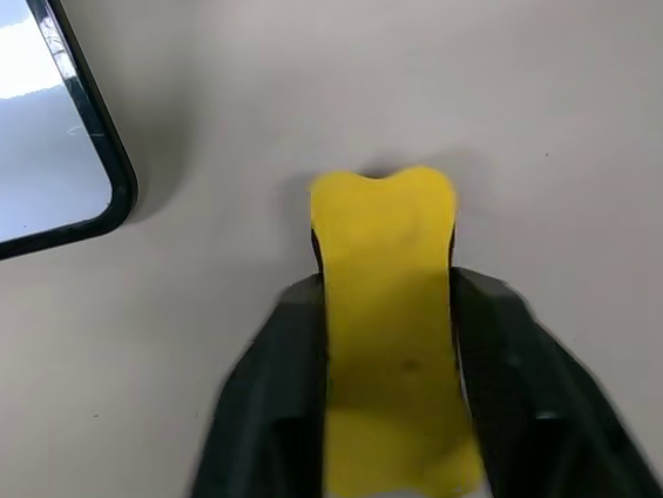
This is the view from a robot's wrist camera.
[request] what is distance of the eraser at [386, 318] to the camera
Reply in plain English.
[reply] The distance from the camera to the eraser at [386, 318] is 3.6in.
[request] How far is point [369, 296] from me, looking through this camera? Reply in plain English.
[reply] The camera's distance to point [369, 296] comes out to 3.6in.
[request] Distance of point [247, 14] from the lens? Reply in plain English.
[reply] The distance from the camera to point [247, 14] is 4.2in.
